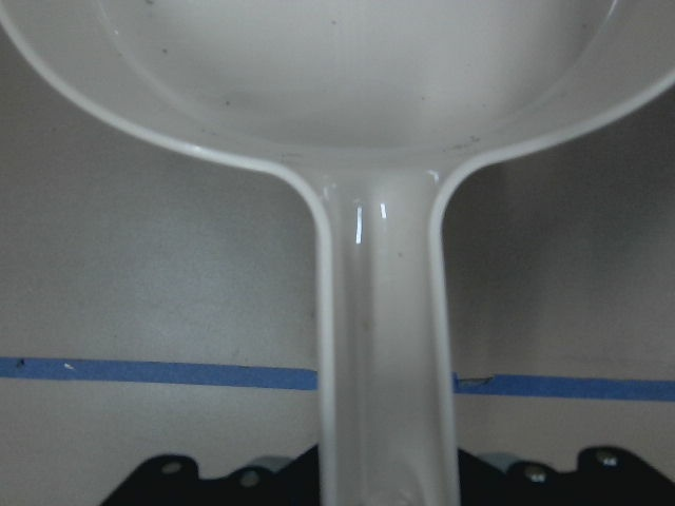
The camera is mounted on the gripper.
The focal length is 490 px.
depth check: the spot at x=89, y=38 vs the spot at x=158, y=339, which is farther
A. the spot at x=158, y=339
B. the spot at x=89, y=38
A
What's the camera depth reading for the spot at x=237, y=356?
A. 37 in
B. 8 in
C. 23 in
D. 14 in
B
From this vantage point, how far off is the spot at x=301, y=285?
A. 8 in
B. 14 in
A
5 in: is the spot at x=287, y=357 farther than that from the camera?
A. No
B. Yes
B
